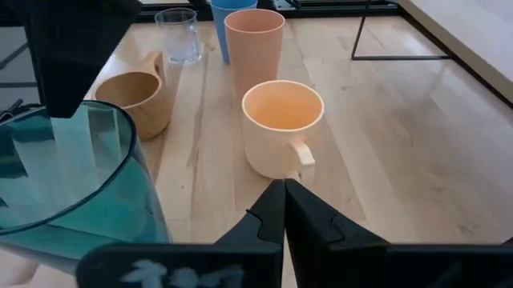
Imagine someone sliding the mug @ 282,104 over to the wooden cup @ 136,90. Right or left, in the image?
Left.
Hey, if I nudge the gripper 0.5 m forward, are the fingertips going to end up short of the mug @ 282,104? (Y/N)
N.
